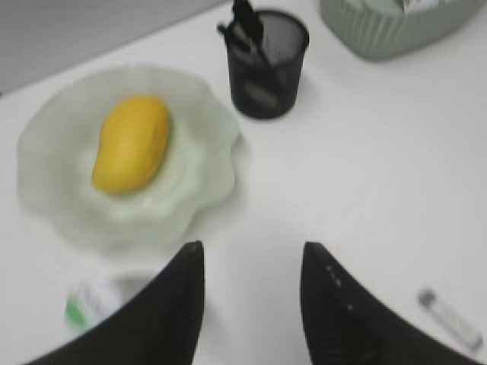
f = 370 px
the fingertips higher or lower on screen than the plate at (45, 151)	Lower.
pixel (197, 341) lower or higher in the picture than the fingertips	Lower.
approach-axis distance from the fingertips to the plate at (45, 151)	25 cm.
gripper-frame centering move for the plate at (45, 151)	Left 20 cm, then down 4 cm.
